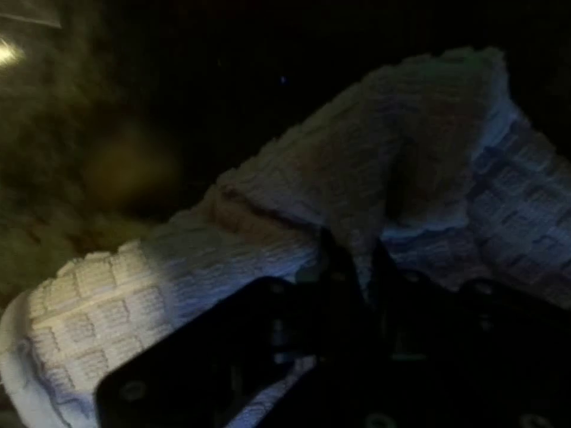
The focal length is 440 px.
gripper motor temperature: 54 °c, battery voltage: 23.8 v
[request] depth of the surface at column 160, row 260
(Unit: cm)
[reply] 15.9 centimeters
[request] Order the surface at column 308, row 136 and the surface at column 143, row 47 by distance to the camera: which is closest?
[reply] the surface at column 308, row 136
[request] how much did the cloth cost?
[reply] can't tell from the photo
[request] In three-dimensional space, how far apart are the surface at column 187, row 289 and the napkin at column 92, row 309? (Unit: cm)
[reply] 3.5 centimeters
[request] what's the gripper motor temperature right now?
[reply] the gripper motor is at 54 °c.
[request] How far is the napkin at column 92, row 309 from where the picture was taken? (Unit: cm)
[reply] 15.5 centimeters
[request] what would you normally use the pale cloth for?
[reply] it's normally used for wiping up spills or drying things.
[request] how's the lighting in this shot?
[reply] it's pretty dark overall, with a brighter patch on the lower left.
